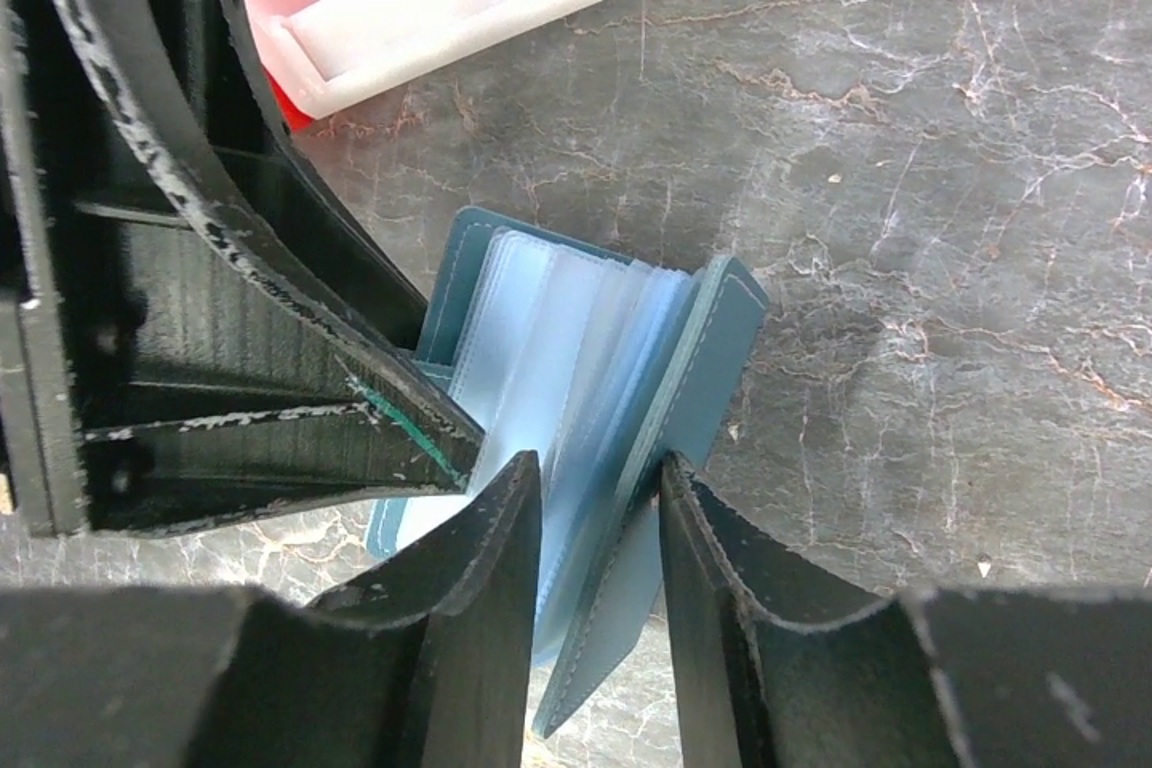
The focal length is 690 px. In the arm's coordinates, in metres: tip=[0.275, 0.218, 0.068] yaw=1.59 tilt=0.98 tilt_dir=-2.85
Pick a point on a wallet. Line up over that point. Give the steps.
Wallet: at (584, 344)
Where the gripper would land: (600, 463)
Gap right in the image ≈ -0.003 m
Gap up in the image ≈ 0.026 m
Image right, in the arm's axes = (cos(yaw), sin(yaw)) = (cos(1.59), sin(1.59)) = (-0.019, 1.000)
Image up, in the arm's axes = (-sin(yaw), cos(yaw)) = (-1.000, -0.019)
Move = gap right * image right + gap up * image up = -0.003 * (-0.019, 1.000) + 0.026 * (-1.000, -0.019) = (-0.026, -0.003) m
Target = tip + move = (0.275, 0.218) + (-0.026, -0.003) = (0.249, 0.215) m
Length of the move = sqrt((-0.026)^2 + (-0.003)^2) = 0.026 m
Lined up already (within 0.02 m)? 0.026 >= 0.02, so no
